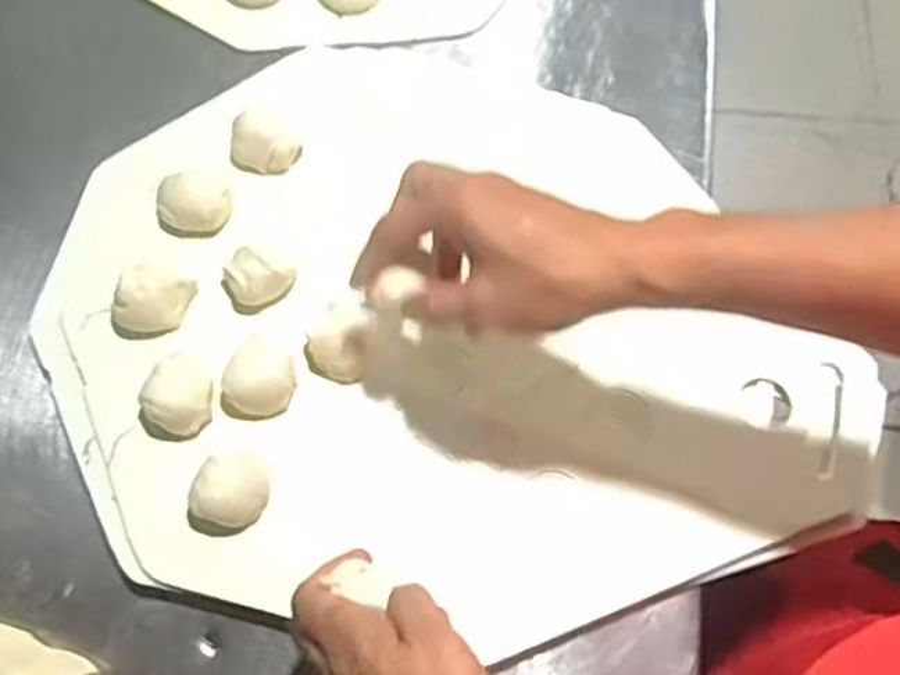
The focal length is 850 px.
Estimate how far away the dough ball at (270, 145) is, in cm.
59.7
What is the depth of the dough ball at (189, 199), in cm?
58.0
